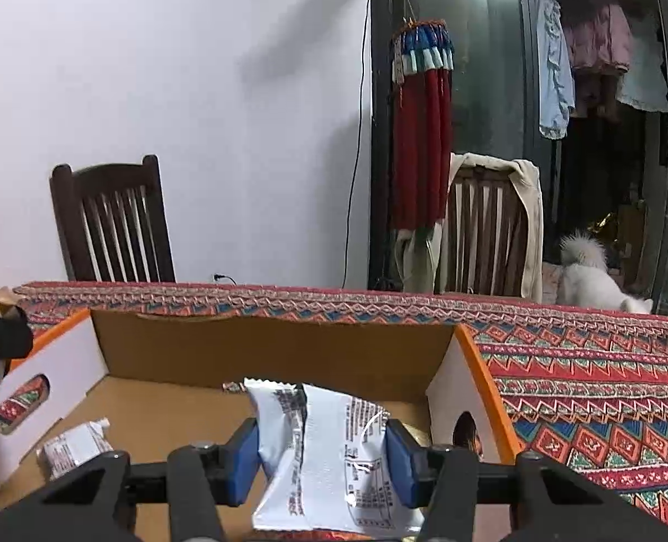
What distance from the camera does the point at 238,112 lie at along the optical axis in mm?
1772

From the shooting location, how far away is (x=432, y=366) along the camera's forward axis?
0.313 metres

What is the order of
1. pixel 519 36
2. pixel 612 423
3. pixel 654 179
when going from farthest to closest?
pixel 654 179 > pixel 519 36 > pixel 612 423

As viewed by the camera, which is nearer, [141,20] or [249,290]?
[249,290]

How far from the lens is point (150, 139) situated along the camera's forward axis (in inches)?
44.41

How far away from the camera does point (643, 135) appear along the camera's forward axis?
288.5 cm

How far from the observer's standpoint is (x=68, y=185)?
2.484 feet

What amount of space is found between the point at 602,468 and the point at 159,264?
46.02 inches

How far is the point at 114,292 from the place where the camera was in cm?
59.9

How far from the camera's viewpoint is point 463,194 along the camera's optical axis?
1477mm

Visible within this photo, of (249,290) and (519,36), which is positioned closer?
(249,290)

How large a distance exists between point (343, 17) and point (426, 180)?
3.097 feet

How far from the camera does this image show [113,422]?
28.3 centimetres

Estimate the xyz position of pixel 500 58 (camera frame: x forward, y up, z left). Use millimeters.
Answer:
(1716, 1076, -808)

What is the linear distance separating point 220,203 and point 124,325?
1396 mm

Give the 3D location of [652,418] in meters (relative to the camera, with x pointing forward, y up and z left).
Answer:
(0.276, -0.121, -0.297)

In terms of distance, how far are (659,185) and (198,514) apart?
3.978 metres

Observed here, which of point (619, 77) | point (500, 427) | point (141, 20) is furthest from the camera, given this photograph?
point (619, 77)

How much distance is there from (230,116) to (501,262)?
4.218 feet

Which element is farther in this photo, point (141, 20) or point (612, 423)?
point (141, 20)

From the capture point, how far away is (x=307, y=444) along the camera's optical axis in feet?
0.388

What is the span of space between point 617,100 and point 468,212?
81.47 inches

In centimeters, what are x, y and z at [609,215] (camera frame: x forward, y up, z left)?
(315.7, 60.4, -252.4)
